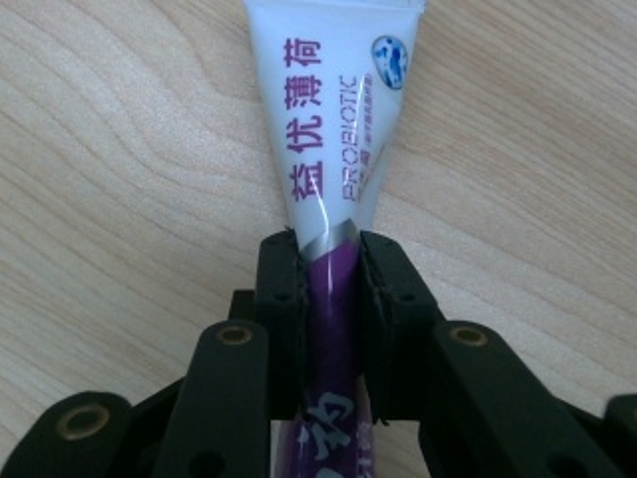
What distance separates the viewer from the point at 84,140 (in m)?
0.12

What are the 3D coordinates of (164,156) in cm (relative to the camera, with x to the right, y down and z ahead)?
(-4.4, -2.3, 11.9)

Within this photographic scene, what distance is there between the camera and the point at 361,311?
0.09m

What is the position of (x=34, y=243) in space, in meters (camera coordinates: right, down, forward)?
(-0.079, 0.001, 0.115)

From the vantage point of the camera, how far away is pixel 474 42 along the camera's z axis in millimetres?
129

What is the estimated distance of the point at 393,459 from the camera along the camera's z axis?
0.11 m

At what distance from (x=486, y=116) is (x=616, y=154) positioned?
0.04 metres

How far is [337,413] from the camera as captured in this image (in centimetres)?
8.6

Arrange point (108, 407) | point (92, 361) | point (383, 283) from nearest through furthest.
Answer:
point (108, 407), point (383, 283), point (92, 361)

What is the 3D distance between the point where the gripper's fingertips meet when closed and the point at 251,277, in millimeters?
21

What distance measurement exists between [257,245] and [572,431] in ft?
0.28

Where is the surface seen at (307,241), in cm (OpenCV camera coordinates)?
(-0.2, 0.1, 8.8)

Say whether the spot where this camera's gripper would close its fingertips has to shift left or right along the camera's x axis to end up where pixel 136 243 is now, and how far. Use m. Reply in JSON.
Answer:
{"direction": "left", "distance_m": 0.052}

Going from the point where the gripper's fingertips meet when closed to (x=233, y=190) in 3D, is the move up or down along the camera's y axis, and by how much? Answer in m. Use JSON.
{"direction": "up", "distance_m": 0.020}

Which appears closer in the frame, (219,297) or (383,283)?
(383,283)

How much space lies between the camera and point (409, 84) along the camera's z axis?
126mm

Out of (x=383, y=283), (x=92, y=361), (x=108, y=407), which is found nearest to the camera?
(x=108, y=407)

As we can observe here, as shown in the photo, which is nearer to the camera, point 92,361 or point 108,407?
point 108,407

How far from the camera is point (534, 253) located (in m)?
0.13

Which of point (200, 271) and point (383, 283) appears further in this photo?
point (200, 271)

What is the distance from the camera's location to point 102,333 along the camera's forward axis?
11.5 cm

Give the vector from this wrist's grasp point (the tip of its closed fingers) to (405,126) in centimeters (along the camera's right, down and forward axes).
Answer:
(2.3, -3.9, 1.3)

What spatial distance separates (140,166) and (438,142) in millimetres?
85

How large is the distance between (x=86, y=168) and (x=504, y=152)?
11.9 centimetres

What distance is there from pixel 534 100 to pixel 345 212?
0.08 meters

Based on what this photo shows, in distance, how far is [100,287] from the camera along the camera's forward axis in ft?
0.38

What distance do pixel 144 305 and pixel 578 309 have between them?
0.398 ft
